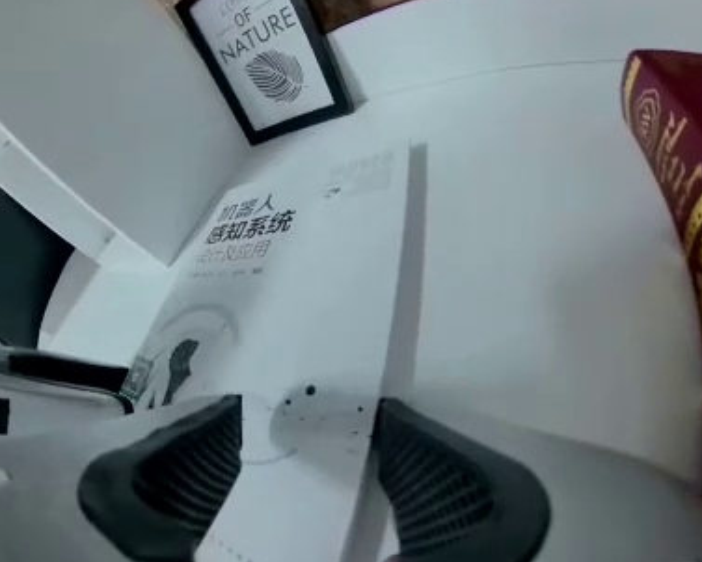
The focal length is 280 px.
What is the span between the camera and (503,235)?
0.435 ft

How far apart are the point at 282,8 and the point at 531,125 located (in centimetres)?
25.0

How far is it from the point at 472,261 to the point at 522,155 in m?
0.087

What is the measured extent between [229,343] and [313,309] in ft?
0.181

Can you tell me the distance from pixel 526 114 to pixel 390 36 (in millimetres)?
152

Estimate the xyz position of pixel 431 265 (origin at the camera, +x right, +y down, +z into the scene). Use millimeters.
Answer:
(39, -7, 137)

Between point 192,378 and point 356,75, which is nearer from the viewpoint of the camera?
point 192,378

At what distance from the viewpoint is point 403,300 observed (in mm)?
132

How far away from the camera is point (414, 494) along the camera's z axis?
76 mm

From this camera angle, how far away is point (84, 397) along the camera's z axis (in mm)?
104

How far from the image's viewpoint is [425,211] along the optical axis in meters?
0.158

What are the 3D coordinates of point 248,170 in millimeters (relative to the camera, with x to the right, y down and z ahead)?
(-118, -131, 301)

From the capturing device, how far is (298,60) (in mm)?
244

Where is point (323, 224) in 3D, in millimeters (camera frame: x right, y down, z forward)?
(-18, -37, 179)

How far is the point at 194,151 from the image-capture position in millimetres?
268

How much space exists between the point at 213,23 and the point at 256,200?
0.230 m

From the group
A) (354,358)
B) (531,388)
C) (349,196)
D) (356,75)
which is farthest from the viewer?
(356,75)

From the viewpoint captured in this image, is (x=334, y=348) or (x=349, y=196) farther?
(x=349, y=196)

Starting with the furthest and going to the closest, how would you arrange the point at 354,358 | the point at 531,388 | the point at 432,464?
1. the point at 354,358
2. the point at 531,388
3. the point at 432,464

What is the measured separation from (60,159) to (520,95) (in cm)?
38.0

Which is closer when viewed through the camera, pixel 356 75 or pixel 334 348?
pixel 334 348

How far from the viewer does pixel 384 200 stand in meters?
0.170

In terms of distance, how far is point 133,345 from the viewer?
207 millimetres
